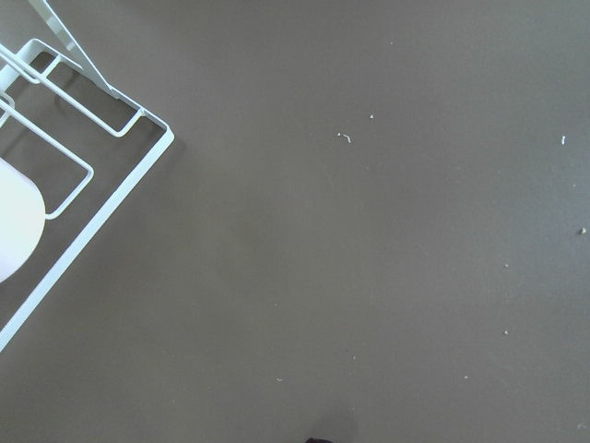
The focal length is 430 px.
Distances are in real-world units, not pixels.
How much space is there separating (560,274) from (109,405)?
0.317 meters

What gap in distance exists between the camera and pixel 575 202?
313mm

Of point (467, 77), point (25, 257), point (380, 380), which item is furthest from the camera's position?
point (467, 77)

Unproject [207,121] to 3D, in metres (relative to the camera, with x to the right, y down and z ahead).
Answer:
(-0.065, -0.076, 0.319)

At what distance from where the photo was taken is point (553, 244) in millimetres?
305

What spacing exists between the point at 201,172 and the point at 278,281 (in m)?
0.096

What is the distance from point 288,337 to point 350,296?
0.165 ft

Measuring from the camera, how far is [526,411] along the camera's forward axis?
279 millimetres

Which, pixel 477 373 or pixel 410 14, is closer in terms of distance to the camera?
pixel 477 373

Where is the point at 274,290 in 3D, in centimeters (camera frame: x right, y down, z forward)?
(-1.4, 4.5, 29.2)

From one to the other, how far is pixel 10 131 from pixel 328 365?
0.282 m

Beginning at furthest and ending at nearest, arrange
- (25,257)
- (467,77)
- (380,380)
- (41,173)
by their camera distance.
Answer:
(467,77) > (41,173) > (380,380) > (25,257)

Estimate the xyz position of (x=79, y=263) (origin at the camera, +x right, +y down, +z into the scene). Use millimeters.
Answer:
(-147, 27, 292)

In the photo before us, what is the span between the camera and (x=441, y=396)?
0.280m

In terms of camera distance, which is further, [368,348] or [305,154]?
[305,154]

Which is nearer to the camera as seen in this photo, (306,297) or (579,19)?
(306,297)

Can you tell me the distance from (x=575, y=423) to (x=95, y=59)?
42.6cm

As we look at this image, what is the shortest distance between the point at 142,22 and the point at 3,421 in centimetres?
29.8

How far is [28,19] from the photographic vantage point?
33.4 cm

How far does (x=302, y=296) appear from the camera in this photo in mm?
292

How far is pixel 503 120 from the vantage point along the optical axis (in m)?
0.326

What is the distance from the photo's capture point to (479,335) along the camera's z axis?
28.9cm

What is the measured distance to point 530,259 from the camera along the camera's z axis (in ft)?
0.992
